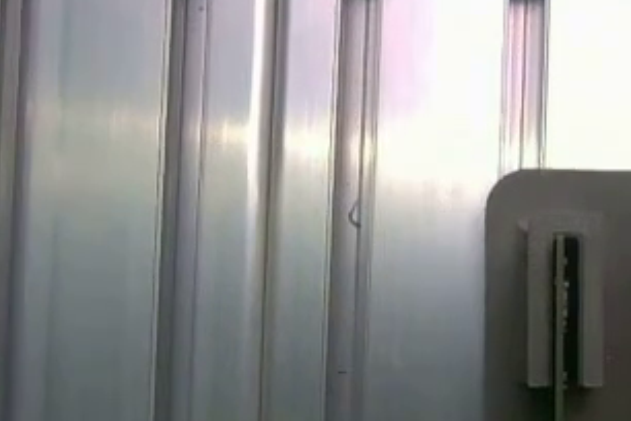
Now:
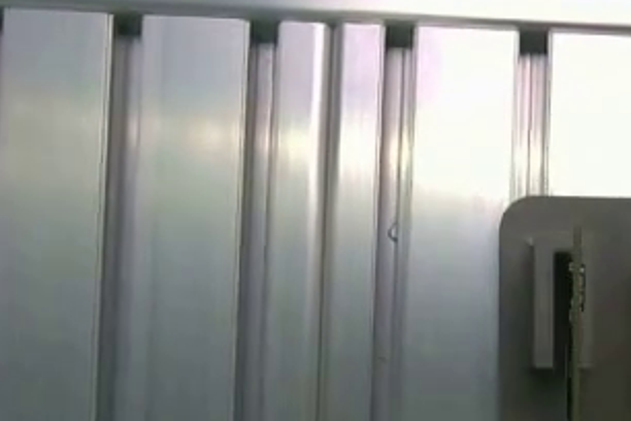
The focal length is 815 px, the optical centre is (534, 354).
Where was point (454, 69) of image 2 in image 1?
[429, 12]
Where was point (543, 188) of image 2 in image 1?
[540, 160]
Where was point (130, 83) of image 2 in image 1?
[25, 30]
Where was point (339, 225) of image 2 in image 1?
[286, 206]
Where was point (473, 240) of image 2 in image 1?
[453, 224]
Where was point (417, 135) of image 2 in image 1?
[383, 94]
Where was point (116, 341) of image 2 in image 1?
[6, 352]
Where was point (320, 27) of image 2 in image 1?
out of view
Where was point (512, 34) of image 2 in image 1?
out of view
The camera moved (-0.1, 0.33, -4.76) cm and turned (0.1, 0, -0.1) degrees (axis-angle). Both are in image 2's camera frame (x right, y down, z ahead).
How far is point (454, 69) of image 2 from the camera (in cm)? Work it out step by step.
Match in image 1: (429, 12)
Lens distortion: small
With the camera's turn undone = (429, 12) rotated by (-0.1, 0, 0.1) degrees = (430, 13)
Parallax in y = 13 - 69 = -56 px
Pixels from centre = 13 - 354 = -341 px
Depth = (focal length · move down - pixels from centre · move ahead) / parallax = (815 · 0.33 - (-341) · (-4.76)) / (-56) = (268.95 - 1623.16) / (-56) = -1354.21 / (-56) = 24.2 cm
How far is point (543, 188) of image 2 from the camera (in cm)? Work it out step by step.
Match in image 1: (540, 160)
Lens distortion: small
With the camera's turn undone = (540, 160) rotated by (-0.1, 0, 0.1) degrees = (540, 162)
Parallax in y = 162 - 188 = -26 px
Pixels from centre = 162 - 354 = -192 px
Depth = (focal length · move down - pixels from centre · move ahead) / parallax = (815 · 0.33 - (-192) · (-4.76)) / (-26) = (268.95 - 913.92) / (-26) = -644.97 / (-26) = 24.8 cm
